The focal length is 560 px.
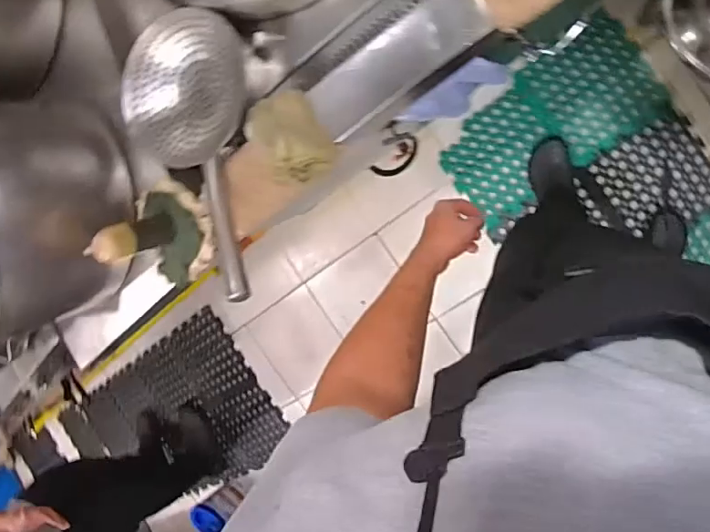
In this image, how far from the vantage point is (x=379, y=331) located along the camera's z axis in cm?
53.8

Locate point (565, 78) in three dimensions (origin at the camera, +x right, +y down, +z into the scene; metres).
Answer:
(0.488, -0.439, 1.196)

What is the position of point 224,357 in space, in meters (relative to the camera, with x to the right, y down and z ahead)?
(-0.422, 0.295, 1.742)

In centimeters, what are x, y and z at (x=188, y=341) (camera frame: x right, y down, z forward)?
(-55.2, 25.6, 177.5)

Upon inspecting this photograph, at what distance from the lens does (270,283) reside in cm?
157.6

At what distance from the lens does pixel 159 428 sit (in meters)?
1.844

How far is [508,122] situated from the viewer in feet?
4.246

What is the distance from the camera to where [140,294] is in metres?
0.899

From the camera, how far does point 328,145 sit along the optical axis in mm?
689

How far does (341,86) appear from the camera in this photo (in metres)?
0.660

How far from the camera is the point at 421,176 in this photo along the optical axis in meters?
1.326

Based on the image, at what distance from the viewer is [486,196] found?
4.420ft
